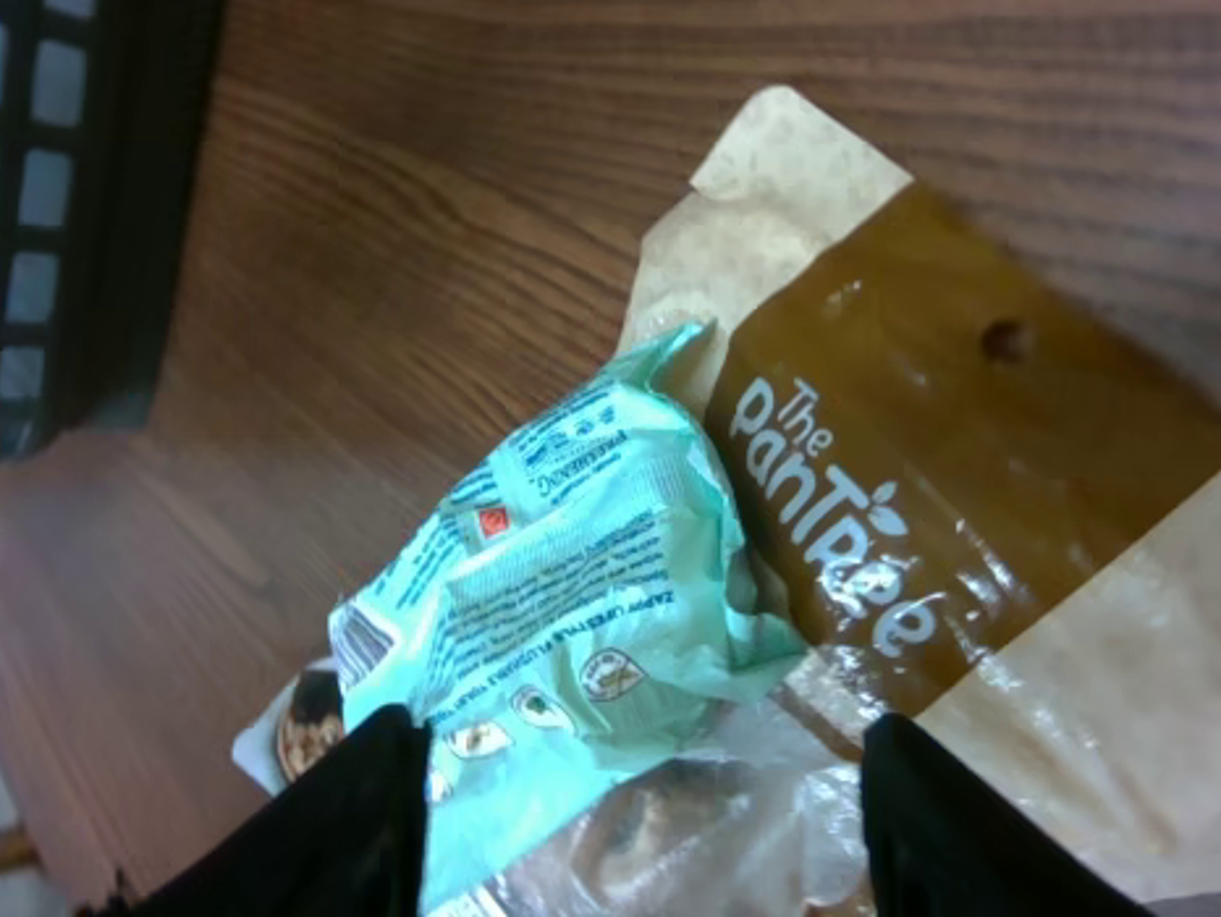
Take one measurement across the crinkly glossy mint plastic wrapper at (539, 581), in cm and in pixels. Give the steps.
True size ≈ 6.2 cm
Endpoints: (469, 477), (662, 761)
Size in the image = √((662 − 469)² + (761 − 477)²) = 343 px
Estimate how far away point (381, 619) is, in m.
0.166
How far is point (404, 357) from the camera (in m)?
0.260
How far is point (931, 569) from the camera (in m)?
0.132
